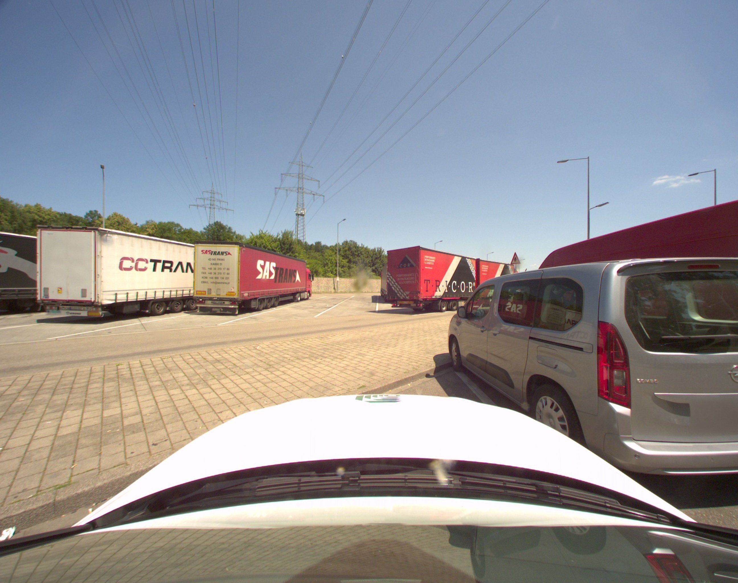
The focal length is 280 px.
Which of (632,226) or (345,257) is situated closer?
(632,226)

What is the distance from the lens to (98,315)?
38.5 ft

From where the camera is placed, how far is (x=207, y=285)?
15120 mm

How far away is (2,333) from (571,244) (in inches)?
706

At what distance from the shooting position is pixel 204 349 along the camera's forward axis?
20.2ft

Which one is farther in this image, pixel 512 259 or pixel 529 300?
pixel 512 259

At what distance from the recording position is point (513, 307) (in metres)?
3.39

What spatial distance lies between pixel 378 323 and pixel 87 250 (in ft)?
40.6

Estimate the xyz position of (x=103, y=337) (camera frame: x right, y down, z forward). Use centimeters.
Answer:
(-907, 156, 925)

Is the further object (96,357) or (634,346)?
(96,357)

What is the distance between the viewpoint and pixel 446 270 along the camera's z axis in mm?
18600

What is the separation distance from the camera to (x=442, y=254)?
59.8 ft

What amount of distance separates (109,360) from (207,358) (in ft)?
7.62

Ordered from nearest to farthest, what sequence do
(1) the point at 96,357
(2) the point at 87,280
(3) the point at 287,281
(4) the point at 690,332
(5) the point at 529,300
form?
(4) the point at 690,332 < (5) the point at 529,300 < (1) the point at 96,357 < (2) the point at 87,280 < (3) the point at 287,281

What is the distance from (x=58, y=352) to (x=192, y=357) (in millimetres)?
4247

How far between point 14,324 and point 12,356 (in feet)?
26.3

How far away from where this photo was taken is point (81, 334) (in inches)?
384

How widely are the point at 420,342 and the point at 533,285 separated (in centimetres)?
471

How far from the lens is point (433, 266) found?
17514mm

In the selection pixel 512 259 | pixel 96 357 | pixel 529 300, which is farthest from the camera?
pixel 512 259

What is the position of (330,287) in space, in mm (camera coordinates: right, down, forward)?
(-7542, -347, 48115)

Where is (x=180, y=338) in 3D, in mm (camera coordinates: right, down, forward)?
(-6095, 1521, 8706)

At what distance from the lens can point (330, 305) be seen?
926 inches
